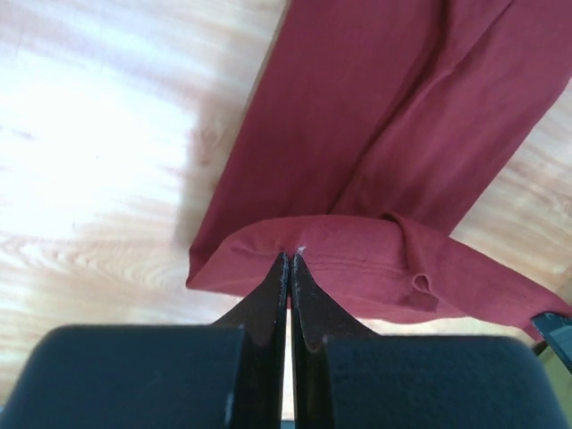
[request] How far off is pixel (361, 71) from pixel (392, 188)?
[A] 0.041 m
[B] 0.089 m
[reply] [B]
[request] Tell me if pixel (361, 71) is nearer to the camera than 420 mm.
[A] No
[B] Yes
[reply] [B]
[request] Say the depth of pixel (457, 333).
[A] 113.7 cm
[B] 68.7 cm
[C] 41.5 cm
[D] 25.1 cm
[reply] [C]
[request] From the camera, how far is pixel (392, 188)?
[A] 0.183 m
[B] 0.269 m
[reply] [B]
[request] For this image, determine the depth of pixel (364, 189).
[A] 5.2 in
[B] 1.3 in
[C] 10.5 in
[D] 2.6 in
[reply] [C]
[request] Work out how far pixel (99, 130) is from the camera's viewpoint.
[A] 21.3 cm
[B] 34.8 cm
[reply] [A]
